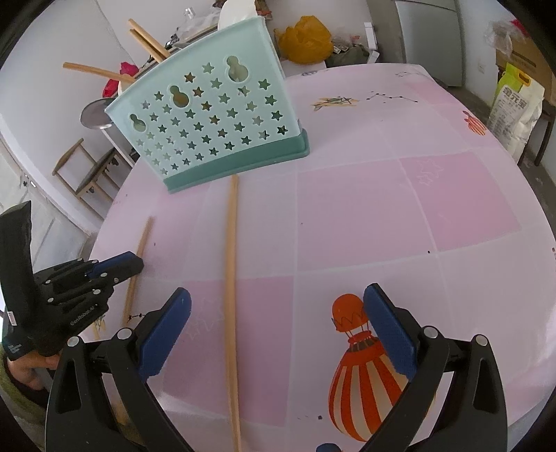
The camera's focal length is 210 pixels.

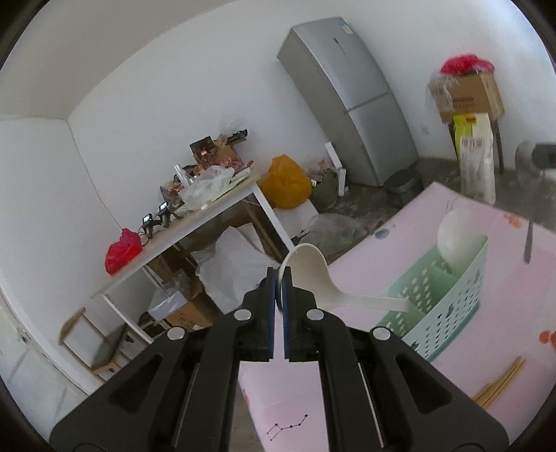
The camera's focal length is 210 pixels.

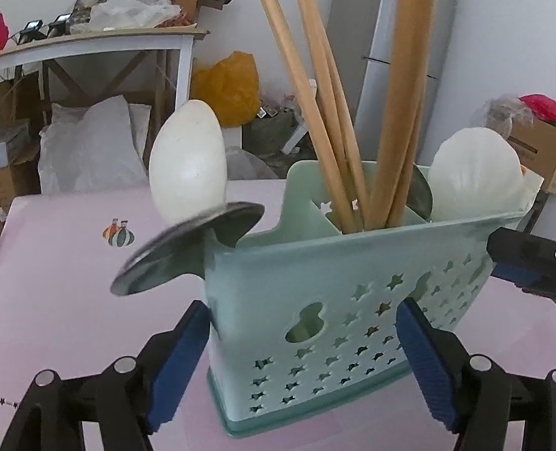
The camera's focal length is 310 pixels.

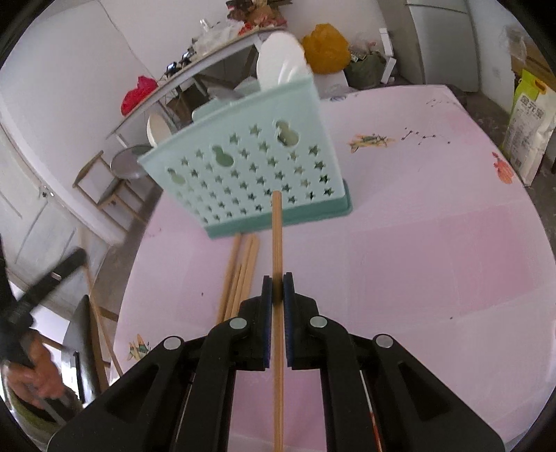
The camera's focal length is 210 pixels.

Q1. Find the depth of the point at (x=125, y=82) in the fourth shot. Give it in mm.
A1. The camera is 1437 mm from the point at (x=125, y=82) in the fourth shot.

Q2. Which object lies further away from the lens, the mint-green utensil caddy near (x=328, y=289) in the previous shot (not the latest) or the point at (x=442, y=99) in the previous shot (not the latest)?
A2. The point at (x=442, y=99) in the previous shot (not the latest) is deeper.

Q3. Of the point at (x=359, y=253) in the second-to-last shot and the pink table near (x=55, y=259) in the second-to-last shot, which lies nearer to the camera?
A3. The point at (x=359, y=253) in the second-to-last shot is nearer the lens.

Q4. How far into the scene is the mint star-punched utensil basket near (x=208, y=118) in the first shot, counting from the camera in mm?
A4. 174 mm, roughly.

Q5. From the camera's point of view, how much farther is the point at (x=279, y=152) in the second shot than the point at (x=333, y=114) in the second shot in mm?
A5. Roughly 356 mm.

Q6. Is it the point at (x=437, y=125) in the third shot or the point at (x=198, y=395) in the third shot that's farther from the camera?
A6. The point at (x=437, y=125) in the third shot is the farther one.

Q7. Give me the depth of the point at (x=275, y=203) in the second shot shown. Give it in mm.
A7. Around 1745 mm.

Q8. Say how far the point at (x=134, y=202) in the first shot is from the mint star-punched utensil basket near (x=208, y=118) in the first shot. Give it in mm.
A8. Roughly 208 mm in a straight line.

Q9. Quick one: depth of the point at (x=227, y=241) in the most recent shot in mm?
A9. Maybe 263 mm.

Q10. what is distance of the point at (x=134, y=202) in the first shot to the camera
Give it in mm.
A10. About 287 mm.

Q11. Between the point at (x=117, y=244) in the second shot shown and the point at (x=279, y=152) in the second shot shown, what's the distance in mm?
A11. Around 1662 mm, point to point.

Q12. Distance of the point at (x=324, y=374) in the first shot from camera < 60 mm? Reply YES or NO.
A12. NO

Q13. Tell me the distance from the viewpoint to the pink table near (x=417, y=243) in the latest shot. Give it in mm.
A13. It's about 163 mm away.

